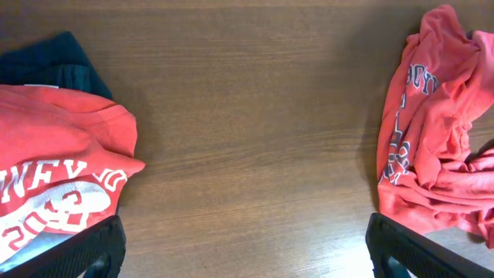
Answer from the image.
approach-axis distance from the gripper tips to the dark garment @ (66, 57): 30 centimeters.
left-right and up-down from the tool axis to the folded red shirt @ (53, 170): 21 centimeters to the left and 7 centimeters down.
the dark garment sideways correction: 26 centimeters to the left.
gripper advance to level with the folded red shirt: 15 centimeters.
